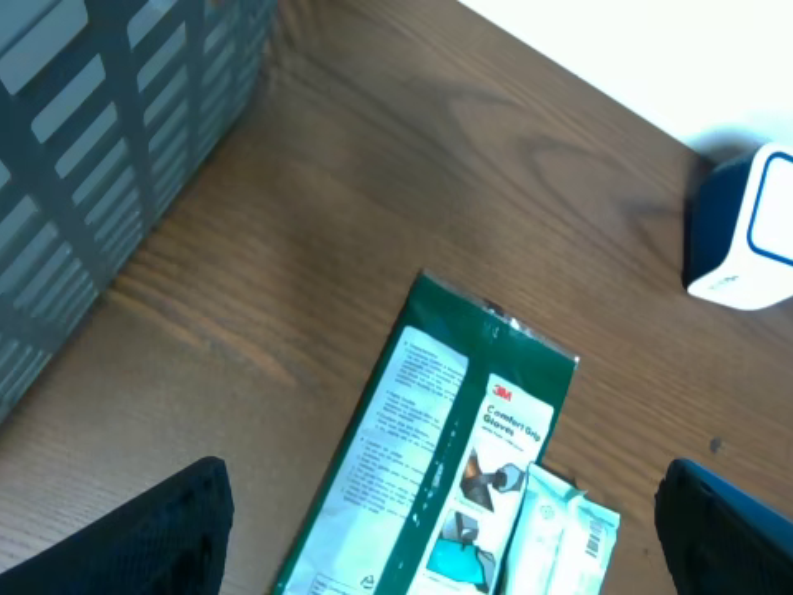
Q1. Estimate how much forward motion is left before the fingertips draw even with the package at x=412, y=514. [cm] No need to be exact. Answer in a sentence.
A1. In the gripper's forward direction, the gap from the tips to the package at x=412, y=514 measures 17 centimeters.

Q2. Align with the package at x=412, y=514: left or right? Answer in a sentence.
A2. With respect to the fingers, the package at x=412, y=514 is located on the left.

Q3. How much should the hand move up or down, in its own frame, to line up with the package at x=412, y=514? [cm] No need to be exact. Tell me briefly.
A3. Move 20 centimeters down.

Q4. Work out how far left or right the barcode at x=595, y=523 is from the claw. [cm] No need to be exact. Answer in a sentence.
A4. For the fingers to line up with the barcode at x=595, y=523, the hand should shift 11 centimeters right.

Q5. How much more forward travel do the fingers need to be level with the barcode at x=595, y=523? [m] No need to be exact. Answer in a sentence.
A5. The remaining forward travel before the fingers are even with the barcode at x=595, y=523 is 0.20 meters.

